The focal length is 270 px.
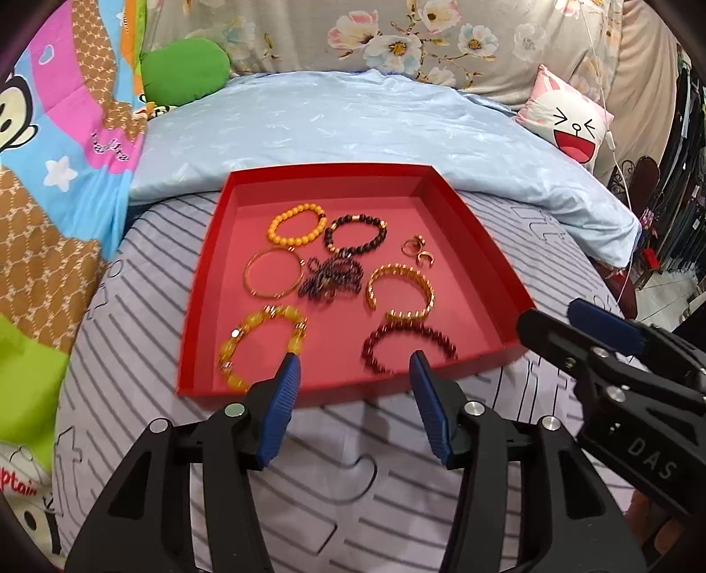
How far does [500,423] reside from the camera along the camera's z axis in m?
0.065

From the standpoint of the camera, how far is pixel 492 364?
0.173 m

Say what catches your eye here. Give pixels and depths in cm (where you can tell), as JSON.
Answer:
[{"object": "orange beaded bracelet", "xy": [294, 229]}, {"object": "tangled dark chain", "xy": [331, 279]}, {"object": "chunky yellow amber bracelet", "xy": [260, 342]}, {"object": "thin gold bangle", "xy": [272, 274]}, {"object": "black beaded bracelet", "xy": [355, 231]}, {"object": "gold open cuff", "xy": [400, 293], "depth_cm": 23.1}]

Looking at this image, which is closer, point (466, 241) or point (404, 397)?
point (404, 397)

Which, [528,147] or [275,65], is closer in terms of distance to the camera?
[528,147]

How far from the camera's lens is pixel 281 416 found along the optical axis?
85mm

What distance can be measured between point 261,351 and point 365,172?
225 millimetres

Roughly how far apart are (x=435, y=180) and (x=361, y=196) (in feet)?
0.302

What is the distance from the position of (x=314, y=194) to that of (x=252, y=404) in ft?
0.876

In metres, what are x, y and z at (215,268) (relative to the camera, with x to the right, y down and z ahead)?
(-0.115, -0.015, 0.207)

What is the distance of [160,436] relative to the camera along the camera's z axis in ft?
0.186

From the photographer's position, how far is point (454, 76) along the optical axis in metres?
0.797

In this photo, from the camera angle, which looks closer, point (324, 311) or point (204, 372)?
point (204, 372)

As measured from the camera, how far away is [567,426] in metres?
0.153

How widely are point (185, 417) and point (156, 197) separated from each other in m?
0.296

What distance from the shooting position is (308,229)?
27.4cm

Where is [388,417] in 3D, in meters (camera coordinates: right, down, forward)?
(0.024, 0.087, 0.164)

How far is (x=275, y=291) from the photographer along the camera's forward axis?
22.1 centimetres
